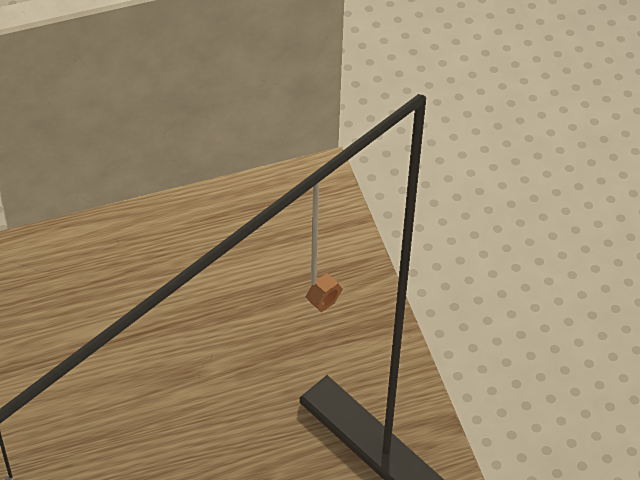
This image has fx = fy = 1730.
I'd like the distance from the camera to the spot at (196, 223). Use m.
About 1.45 metres from the camera.
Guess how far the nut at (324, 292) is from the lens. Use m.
It's about 1.02 metres away.
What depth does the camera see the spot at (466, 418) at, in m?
It's about 2.31 metres away.
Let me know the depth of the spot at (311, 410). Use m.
Somewhere near 1.34 metres.
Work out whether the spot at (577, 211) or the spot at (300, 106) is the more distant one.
The spot at (577, 211), by depth.
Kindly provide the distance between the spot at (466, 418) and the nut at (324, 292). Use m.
~1.32 metres
